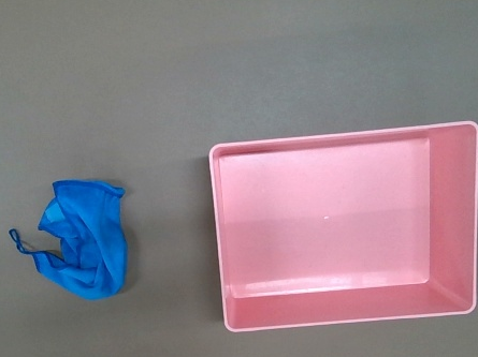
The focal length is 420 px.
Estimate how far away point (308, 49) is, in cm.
56.6
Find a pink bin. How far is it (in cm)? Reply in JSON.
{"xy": [351, 226], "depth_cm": 60.4}
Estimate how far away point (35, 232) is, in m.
0.63
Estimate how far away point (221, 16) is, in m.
0.56
